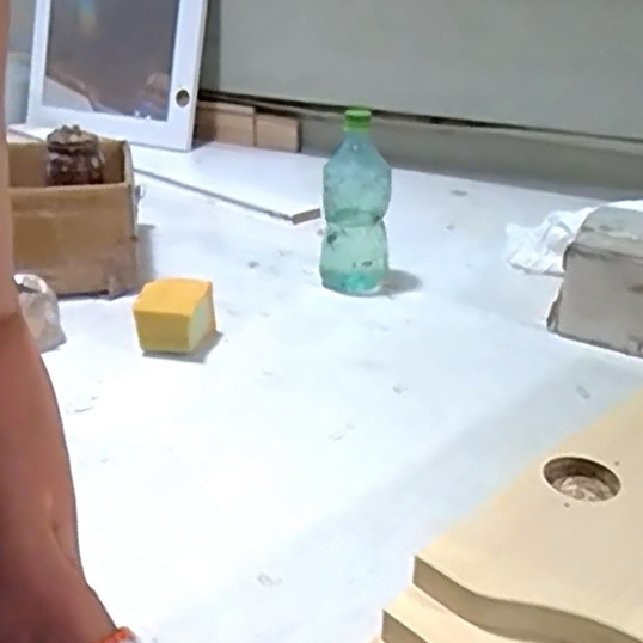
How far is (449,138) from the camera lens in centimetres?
153.4

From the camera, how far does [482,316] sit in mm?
891

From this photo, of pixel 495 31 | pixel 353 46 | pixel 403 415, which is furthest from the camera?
pixel 353 46

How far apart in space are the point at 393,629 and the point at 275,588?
0.20m

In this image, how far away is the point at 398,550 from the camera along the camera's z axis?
21.43 inches

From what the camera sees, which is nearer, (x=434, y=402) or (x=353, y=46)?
(x=434, y=402)

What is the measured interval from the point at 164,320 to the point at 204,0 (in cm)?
103.7

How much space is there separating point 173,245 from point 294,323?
0.938 feet

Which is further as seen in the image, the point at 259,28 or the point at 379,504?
the point at 259,28

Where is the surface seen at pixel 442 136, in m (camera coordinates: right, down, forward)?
(0.235, -0.358, 1.542)

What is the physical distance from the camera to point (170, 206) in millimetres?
1191

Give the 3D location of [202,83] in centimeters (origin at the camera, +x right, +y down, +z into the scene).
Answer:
(-24.8, -49.6, 164.7)

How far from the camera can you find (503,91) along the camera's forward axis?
4.931 feet

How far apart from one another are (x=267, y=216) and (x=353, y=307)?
0.33 meters

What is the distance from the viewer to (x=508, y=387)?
2.348 feet

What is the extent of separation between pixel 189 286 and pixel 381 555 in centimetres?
34.9

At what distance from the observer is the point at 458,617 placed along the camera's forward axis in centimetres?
32.3

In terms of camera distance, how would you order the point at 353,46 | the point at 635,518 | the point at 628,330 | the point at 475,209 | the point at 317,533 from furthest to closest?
the point at 353,46 → the point at 475,209 → the point at 628,330 → the point at 635,518 → the point at 317,533

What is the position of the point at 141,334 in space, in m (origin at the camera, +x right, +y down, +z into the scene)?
(-0.173, 0.012, 0.771)

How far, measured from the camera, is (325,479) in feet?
2.07

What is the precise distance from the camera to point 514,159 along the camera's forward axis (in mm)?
1469

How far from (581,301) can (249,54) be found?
1211 millimetres

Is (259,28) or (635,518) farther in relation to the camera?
(259,28)
